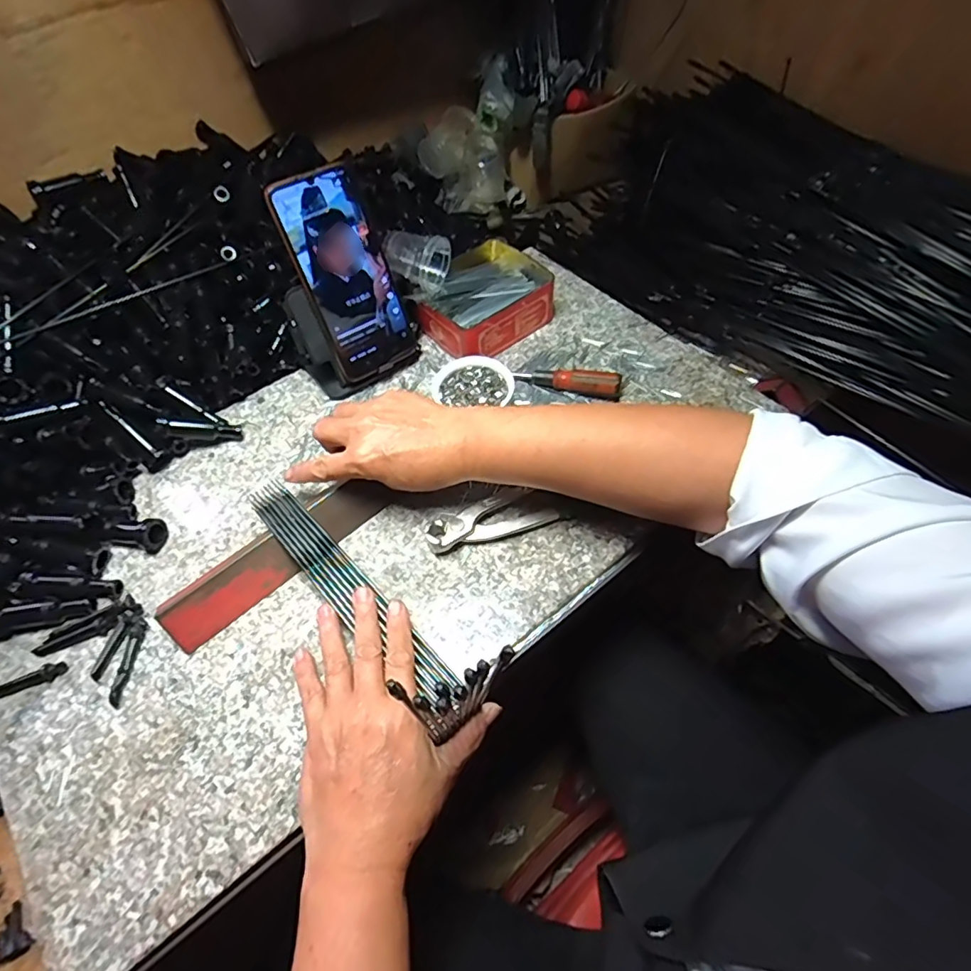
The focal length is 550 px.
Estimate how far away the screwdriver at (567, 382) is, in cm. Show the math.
Opposite edges: (513, 373), (622, 387)
Actual size across the line of sight: about 10.2 cm
Apparent size = sqrt((622 - 513)^2 + (387 - 373)^2) = 110 px
Depth = focal length * actual size / apparent size = 550 * 10.2 / 110 = 51.0 cm
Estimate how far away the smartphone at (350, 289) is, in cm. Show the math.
Opposite edges: (304, 173), (384, 373)
Actual size across the line of sight: about 18.8 cm
Apparent size = sqrt((384 - 304)^2 + (373 - 173)^2) = 215 px
Depth = focal length * actual size / apparent size = 550 * 18.8 / 215 = 48.1 cm
